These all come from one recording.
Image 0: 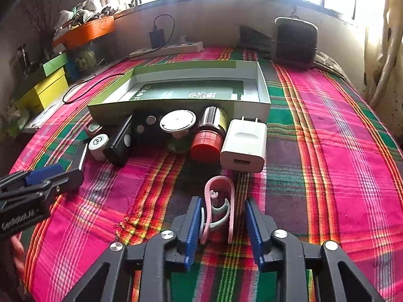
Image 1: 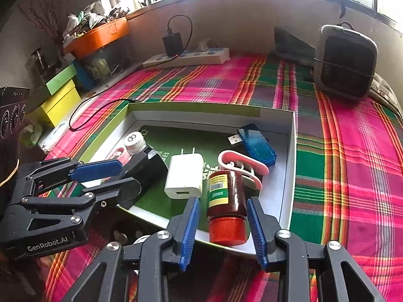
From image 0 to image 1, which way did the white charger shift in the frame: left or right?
left
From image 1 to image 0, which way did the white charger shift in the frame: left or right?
right
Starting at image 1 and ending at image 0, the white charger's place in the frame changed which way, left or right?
right
